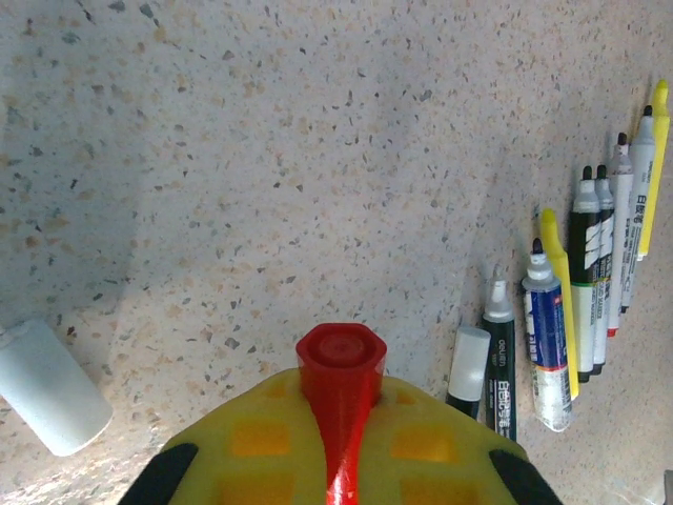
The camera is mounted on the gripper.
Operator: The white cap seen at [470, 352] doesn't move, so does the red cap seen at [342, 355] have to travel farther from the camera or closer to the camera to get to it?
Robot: farther
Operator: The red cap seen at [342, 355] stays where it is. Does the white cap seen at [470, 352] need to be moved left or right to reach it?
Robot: left
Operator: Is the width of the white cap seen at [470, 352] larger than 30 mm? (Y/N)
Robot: N
